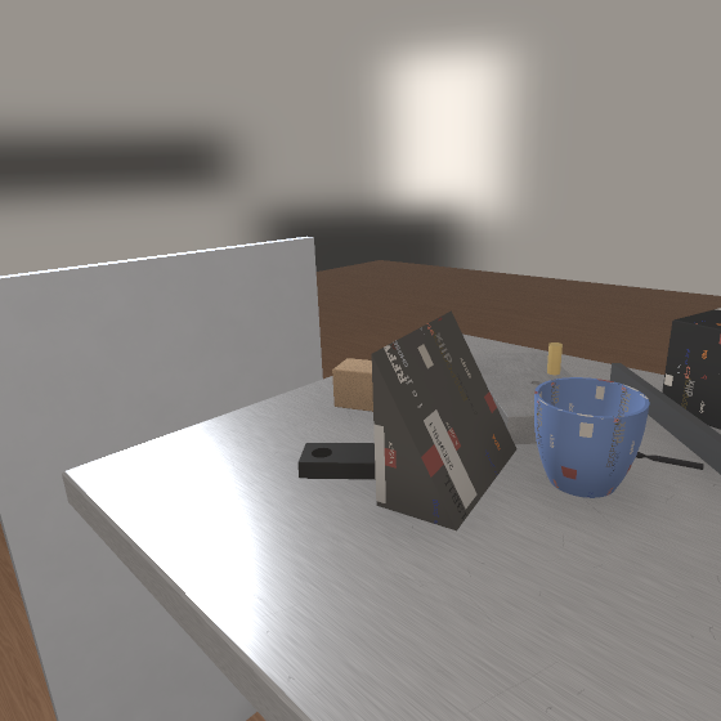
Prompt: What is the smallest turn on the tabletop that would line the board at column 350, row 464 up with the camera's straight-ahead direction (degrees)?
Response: 84

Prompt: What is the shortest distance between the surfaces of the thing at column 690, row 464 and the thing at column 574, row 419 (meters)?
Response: 0.03

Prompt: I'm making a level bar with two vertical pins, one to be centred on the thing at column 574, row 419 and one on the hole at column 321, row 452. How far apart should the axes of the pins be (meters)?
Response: 0.19

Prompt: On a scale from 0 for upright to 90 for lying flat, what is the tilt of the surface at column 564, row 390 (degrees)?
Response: 2

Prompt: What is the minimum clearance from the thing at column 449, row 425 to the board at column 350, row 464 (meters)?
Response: 0.01

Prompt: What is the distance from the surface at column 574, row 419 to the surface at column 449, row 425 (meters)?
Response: 0.08

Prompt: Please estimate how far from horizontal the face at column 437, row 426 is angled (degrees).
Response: 62

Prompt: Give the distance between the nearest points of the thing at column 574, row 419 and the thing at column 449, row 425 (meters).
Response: 0.03

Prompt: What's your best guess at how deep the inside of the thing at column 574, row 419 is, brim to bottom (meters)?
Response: 0.06

